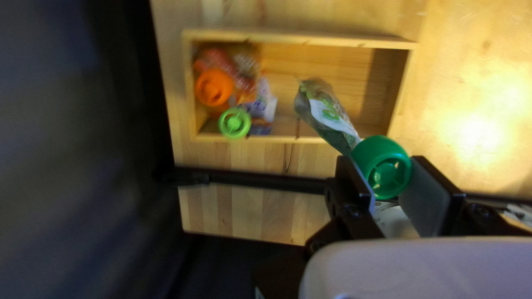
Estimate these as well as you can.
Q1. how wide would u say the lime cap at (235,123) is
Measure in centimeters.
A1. 3

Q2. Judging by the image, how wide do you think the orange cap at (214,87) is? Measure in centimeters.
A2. 3

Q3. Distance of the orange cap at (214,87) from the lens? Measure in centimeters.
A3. 26

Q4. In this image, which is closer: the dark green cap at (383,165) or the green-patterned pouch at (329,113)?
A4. dark green cap

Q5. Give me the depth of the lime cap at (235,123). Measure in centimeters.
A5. 29

